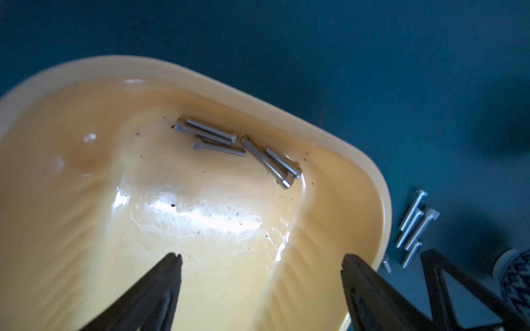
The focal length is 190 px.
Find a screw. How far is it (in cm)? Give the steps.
Location: (284, 177)
Opposite edges: (240, 139), (291, 185)
Span in pixels = √((291 − 240)² + (185 − 139)²) = 69 px
True span ≈ 5.0 cm
Depth = focal length × true span ÷ span in pixels = 190 × 5.0 ÷ 69 = 13.8 cm
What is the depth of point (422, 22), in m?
0.14
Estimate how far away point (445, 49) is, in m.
0.15
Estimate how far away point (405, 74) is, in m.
0.15
